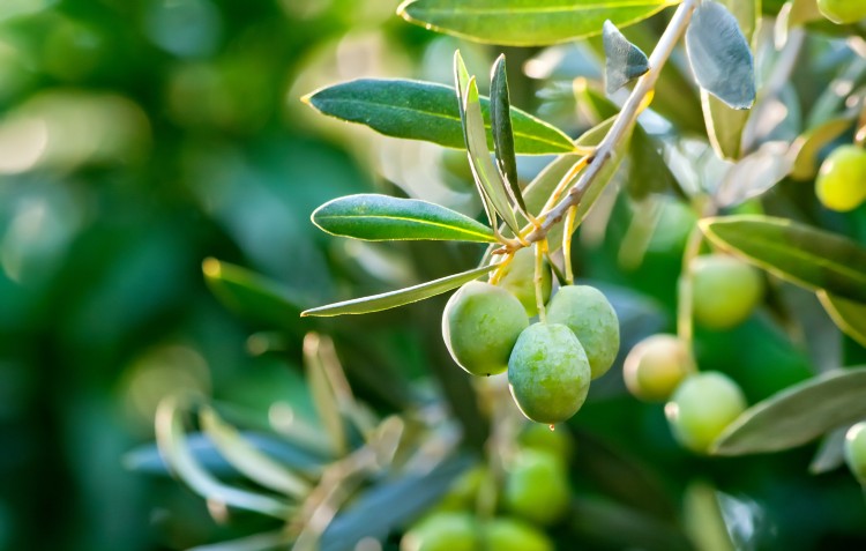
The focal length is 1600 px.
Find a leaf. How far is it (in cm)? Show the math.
Location: (426, 113)
Edges: (304, 97), (569, 141)
Apparent size = √((569 − 304)² + (141 − 97)²) = 269 px
True size ≈ 6.0 cm
Depth = focal length × true size ÷ apparent size = 1600 × 6.0 ÷ 269 = 35.7 cm
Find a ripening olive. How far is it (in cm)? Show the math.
Location: (549, 373)
Edges: (545, 324), (552, 423)
Apparent size = √((552 − 545)² + (423 − 324)²) = 99 px
True size ≈ 2.0 cm
Depth = focal length × true size ÷ apparent size = 1600 × 2.0 ÷ 99 = 32.3 cm
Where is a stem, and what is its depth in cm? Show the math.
Location: (687, 289)
Edges: (689, 352), (695, 226)
Apparent size = √((695 − 689)² + (352 − 226)²) = 126 px
True size ≈ 3.5 cm
Depth = focal length × true size ÷ apparent size = 1600 × 3.5 ÷ 126 = 44.4 cm
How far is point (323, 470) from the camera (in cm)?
53.9
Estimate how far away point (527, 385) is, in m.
0.319
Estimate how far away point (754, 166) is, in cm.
44.9
